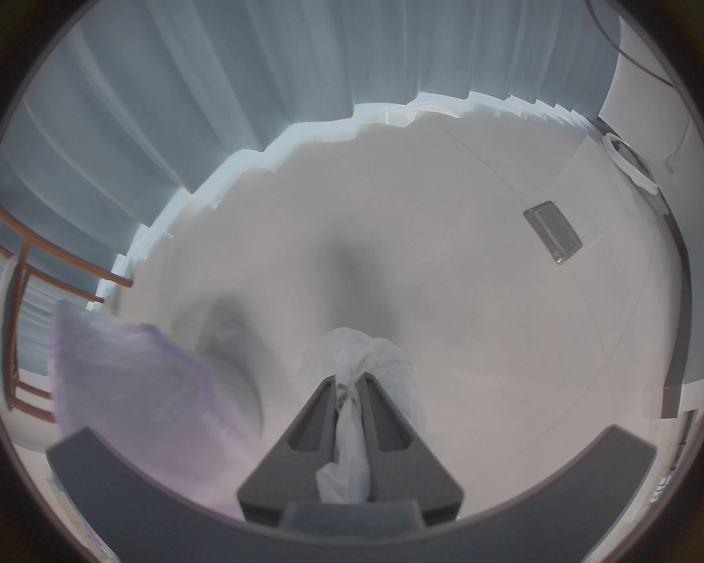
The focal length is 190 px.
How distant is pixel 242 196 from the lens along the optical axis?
15.35 inches

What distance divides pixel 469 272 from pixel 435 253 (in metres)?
0.058

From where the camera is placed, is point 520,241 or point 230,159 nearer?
point 520,241

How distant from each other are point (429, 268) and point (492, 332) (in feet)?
0.425

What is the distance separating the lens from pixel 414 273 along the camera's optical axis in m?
0.265

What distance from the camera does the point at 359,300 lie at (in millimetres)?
264

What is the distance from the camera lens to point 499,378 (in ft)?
0.645

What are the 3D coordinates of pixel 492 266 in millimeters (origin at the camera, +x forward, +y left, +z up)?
(248, -216, 21)

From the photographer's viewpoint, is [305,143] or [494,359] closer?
[494,359]

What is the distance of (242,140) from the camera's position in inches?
15.03

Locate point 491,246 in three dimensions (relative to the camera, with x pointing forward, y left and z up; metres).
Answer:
(0.259, -0.225, 0.055)

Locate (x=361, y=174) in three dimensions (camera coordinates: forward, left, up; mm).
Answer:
(348, -19, 211)

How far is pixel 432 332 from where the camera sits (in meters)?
0.235

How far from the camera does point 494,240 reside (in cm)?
26.1

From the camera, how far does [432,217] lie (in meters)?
0.291

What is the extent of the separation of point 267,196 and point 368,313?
329 mm

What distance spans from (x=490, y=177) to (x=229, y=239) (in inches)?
21.91

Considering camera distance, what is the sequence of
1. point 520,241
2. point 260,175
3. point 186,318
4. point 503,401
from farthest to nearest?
point 260,175, point 186,318, point 520,241, point 503,401

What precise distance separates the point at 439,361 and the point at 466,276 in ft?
0.416

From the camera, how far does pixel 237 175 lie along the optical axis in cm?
43.1

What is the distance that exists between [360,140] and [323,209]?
0.226 meters

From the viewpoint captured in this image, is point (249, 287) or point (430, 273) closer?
point (430, 273)

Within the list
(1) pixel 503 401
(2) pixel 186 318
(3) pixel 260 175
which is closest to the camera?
(1) pixel 503 401
